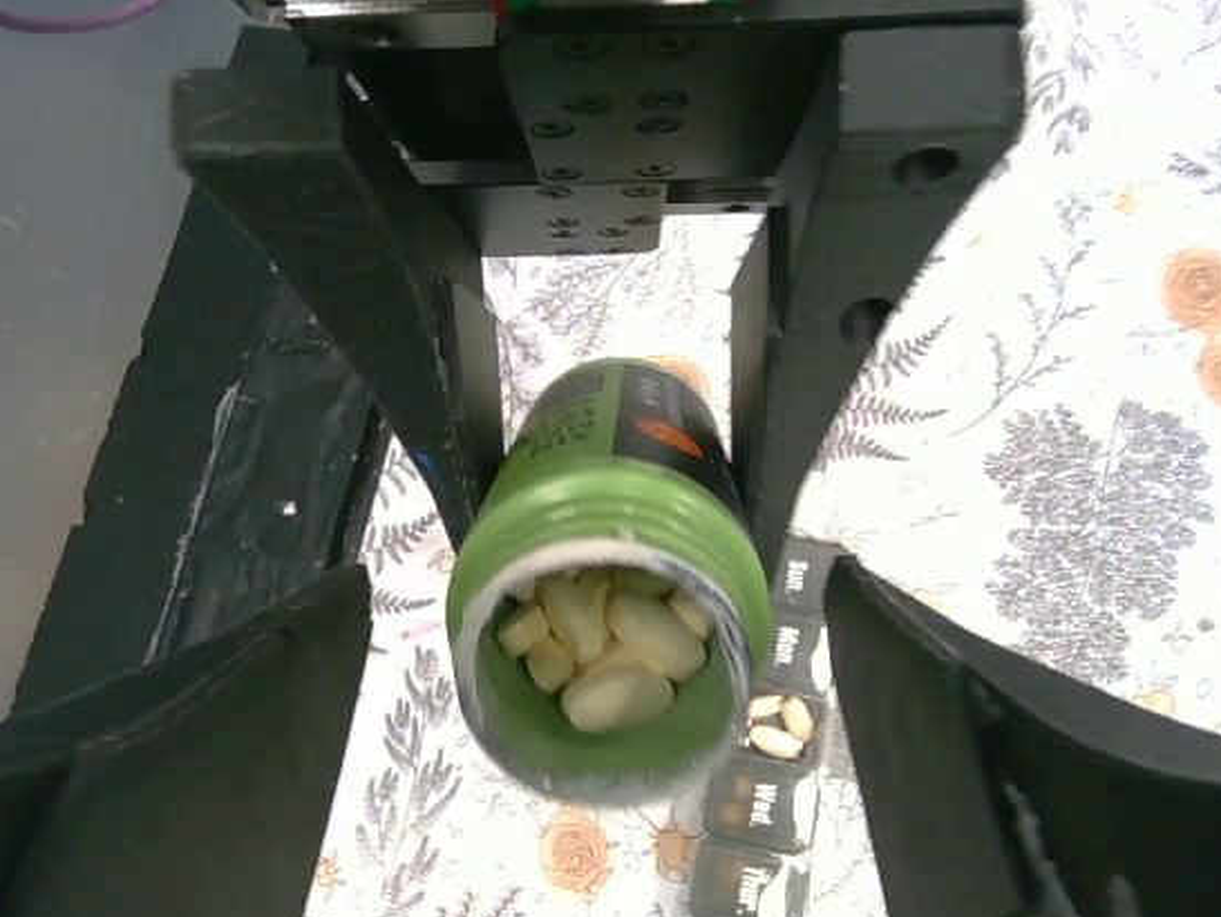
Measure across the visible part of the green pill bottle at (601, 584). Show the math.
Physical span ~ 4.4 cm
Opposite edges: (449, 607), (758, 561)
Span in pixels = sqrt((758 - 449)**2 + (607 - 561)**2) = 312 px
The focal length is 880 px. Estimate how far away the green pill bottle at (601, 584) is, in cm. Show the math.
Distance = focal length * physical span / span in pixels = 880 * 4.4 / 312 = 12.4 cm
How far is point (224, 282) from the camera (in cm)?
41.2
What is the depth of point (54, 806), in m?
0.066
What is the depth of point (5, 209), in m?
0.435
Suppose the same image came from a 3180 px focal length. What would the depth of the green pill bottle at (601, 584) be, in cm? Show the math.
Distance = focal length * physical span / span in pixels = 3180 * 4.4 / 312 = 44.8 cm
